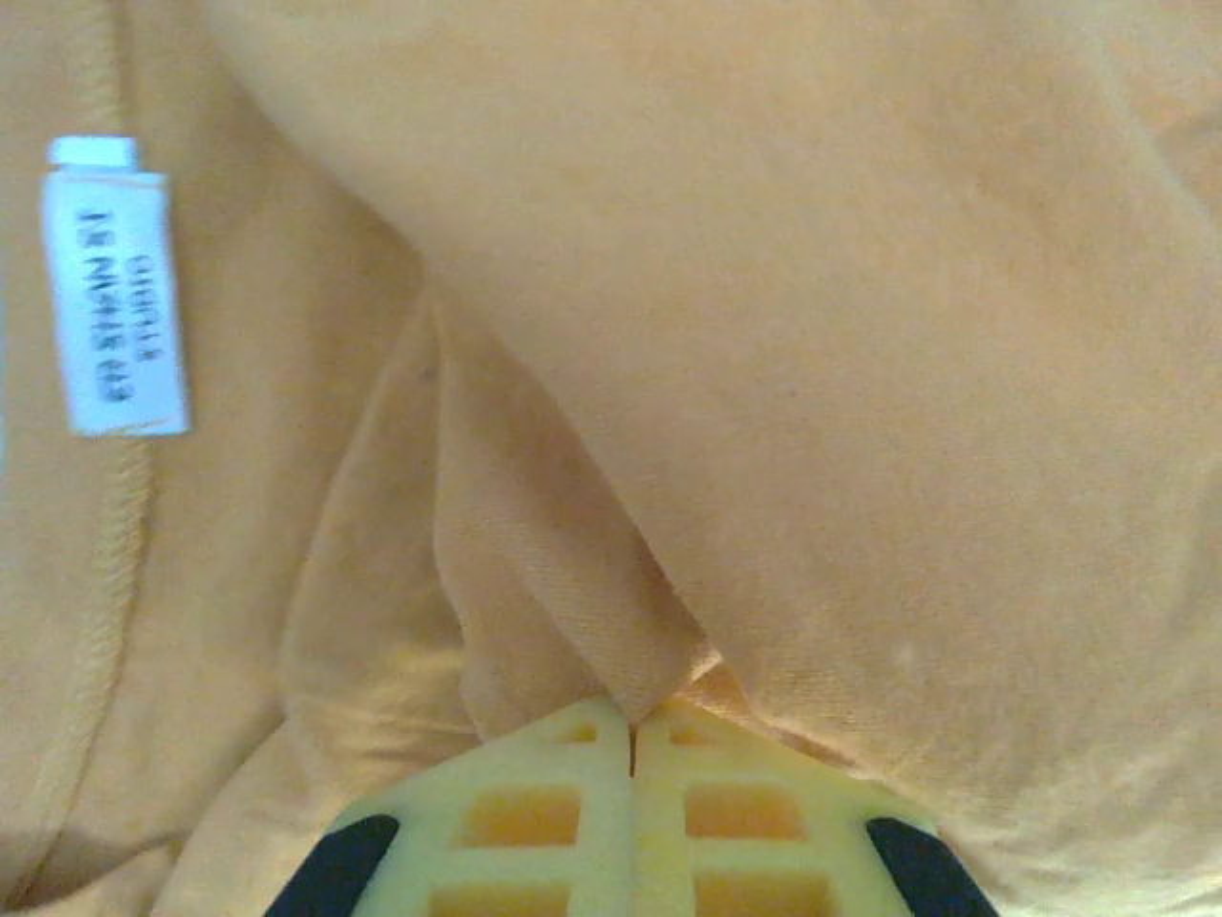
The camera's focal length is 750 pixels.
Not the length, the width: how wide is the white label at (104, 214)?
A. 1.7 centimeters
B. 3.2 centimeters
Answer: A
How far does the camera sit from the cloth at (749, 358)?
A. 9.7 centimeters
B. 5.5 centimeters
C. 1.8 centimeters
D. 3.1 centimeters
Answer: A
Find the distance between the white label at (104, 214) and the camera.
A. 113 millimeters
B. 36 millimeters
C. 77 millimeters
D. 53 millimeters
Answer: A
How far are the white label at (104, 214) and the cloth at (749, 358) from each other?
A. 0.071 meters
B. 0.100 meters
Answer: B
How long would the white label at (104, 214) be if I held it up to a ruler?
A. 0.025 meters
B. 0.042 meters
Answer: B
